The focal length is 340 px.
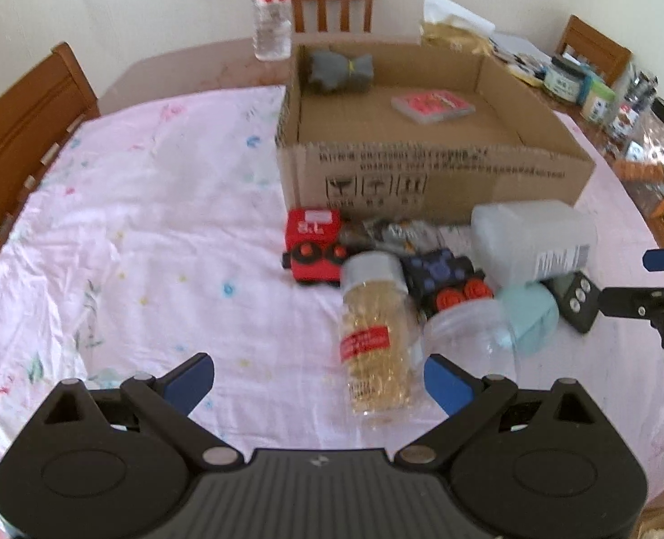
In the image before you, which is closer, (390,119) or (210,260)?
(210,260)

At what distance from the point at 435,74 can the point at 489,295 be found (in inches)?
12.72

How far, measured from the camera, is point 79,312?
0.664 ft

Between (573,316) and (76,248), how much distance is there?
16.35 inches

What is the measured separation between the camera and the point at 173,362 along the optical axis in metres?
0.191

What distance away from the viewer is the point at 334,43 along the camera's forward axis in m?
0.335

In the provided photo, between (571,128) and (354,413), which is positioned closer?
(354,413)

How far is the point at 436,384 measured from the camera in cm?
12.1

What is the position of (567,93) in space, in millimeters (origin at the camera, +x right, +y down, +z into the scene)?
(420, -313, 424)

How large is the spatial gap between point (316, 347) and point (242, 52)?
54.8 centimetres

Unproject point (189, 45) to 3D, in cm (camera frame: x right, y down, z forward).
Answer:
(-55.7, -90.0, 103.2)

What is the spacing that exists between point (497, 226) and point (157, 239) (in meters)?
0.251

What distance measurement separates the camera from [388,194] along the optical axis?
0.225m

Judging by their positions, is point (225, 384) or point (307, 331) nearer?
point (225, 384)

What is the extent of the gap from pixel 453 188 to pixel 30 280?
1.213 feet

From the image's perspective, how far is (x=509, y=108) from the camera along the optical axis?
0.321m

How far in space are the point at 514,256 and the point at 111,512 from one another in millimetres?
217

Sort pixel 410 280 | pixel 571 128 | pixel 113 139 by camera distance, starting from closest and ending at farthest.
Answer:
1. pixel 410 280
2. pixel 113 139
3. pixel 571 128

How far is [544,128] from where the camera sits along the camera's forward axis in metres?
0.262

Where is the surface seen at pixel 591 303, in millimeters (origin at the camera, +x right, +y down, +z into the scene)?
(208, 26, 208)

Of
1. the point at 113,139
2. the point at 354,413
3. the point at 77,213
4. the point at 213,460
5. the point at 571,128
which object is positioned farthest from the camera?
the point at 571,128

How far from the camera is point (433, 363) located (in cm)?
12.5

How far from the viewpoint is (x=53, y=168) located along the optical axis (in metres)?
0.315
